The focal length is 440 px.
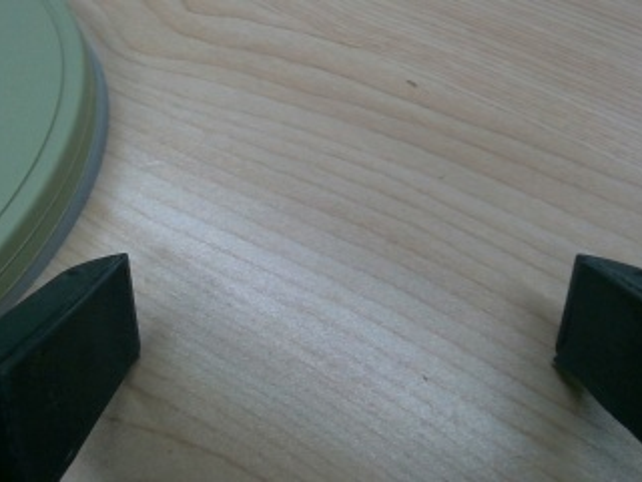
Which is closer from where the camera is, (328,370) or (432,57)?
(328,370)

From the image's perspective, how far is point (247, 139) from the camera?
122 mm

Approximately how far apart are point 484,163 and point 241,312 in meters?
0.076

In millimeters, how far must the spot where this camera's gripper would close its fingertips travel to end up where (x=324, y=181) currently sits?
25

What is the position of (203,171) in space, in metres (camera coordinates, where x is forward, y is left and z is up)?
(0.117, 0.032, 0.019)

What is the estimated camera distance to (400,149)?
4.78 inches

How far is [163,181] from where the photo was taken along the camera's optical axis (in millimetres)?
116

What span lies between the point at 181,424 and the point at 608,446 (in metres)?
0.087

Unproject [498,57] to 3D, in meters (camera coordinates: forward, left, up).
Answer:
(0.138, -0.056, 0.058)

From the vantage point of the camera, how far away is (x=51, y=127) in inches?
4.19

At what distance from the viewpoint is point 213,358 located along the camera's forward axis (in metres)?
0.095

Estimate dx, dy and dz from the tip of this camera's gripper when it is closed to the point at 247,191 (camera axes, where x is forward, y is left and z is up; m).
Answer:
(0.002, 0.025, 0.021)

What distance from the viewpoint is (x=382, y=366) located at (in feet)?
0.312

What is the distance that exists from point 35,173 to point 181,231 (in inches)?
1.42

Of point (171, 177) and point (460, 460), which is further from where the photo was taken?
point (171, 177)

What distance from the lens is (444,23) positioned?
0.145 meters

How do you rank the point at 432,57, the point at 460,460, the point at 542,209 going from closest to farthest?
the point at 460,460 < the point at 542,209 < the point at 432,57

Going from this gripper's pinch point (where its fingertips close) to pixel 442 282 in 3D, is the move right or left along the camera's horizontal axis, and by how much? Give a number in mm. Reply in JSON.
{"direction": "right", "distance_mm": 23}

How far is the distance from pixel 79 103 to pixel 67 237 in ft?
0.116

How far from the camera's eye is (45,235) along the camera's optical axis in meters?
0.101

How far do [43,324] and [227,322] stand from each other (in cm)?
4.4

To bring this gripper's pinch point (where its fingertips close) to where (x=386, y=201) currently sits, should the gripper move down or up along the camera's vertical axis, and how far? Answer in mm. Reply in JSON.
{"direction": "up", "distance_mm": 19}

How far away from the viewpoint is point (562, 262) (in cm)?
10.7

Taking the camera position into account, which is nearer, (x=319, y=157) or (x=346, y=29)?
(x=319, y=157)

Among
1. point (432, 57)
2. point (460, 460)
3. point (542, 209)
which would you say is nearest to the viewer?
point (460, 460)

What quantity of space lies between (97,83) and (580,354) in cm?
14.0

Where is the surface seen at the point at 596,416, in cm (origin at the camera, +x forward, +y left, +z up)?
(9.1, -5.7, -3.6)
